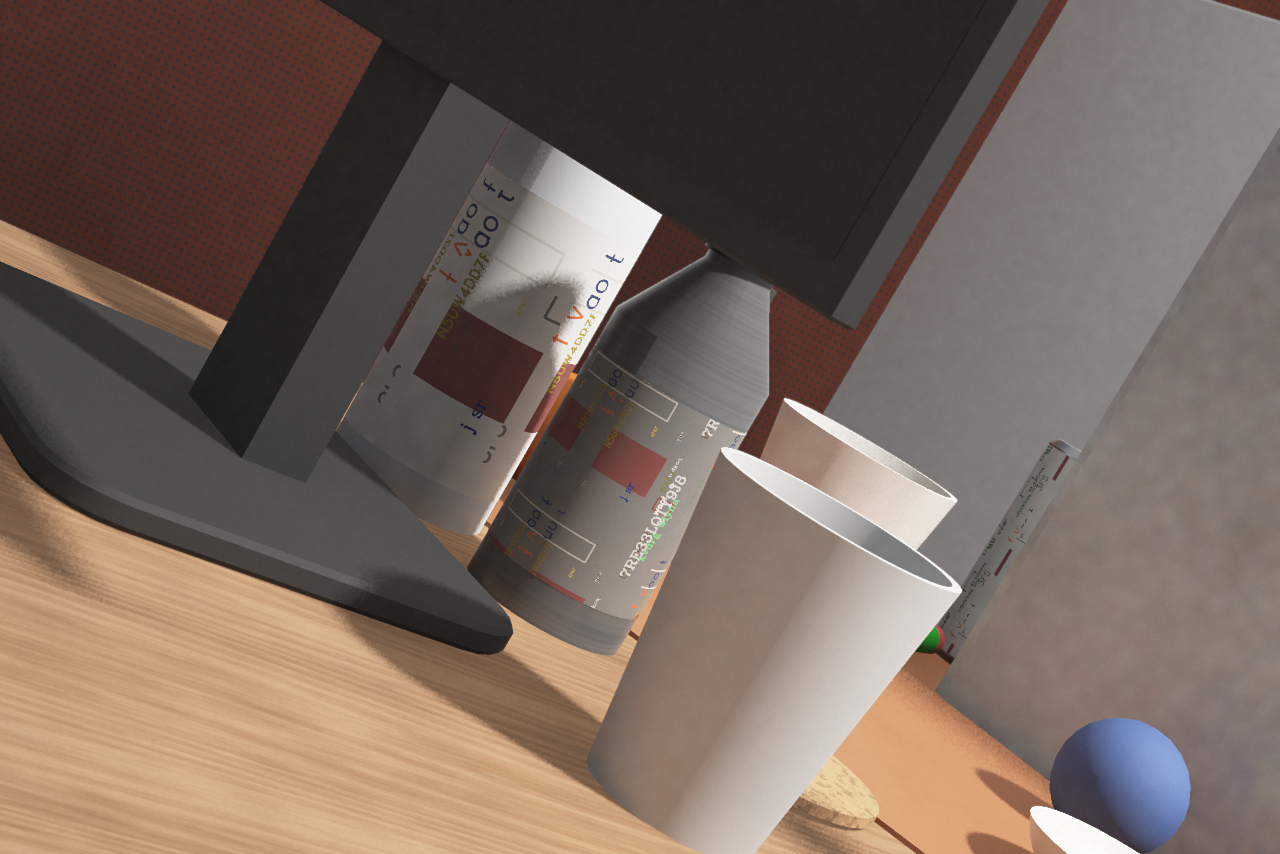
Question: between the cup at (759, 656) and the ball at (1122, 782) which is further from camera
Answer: The ball

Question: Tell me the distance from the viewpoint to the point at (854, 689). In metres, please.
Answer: Roughly 0.562 m

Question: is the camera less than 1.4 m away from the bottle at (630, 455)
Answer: Yes

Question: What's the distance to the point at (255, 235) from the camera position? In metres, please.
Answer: Roughly 3.632 m

